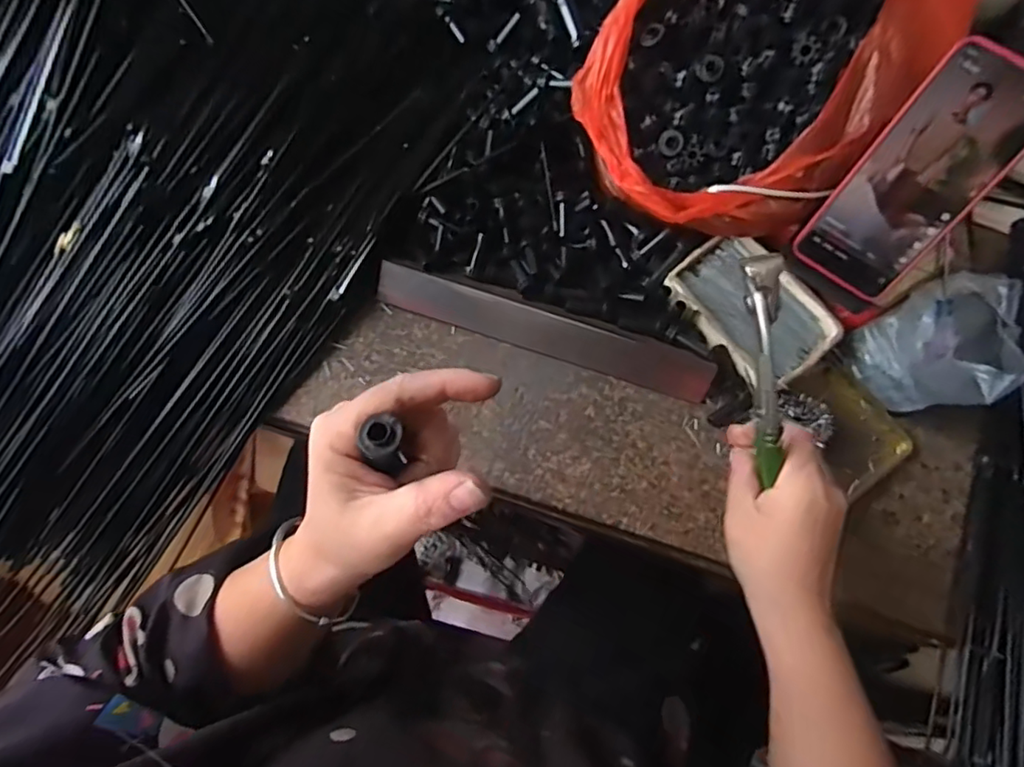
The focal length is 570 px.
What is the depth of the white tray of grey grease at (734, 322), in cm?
47.1
